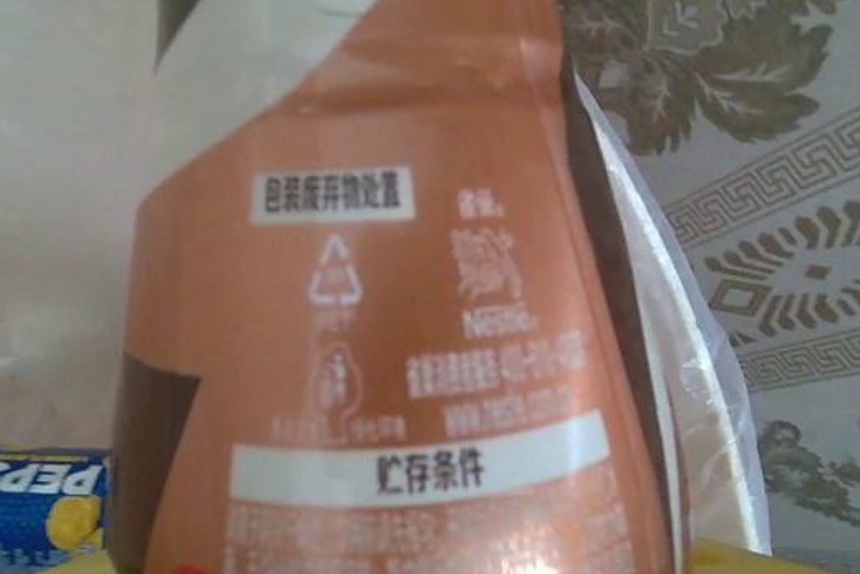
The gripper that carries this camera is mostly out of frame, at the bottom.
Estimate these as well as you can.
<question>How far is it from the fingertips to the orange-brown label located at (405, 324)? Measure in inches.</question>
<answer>2.0</answer>
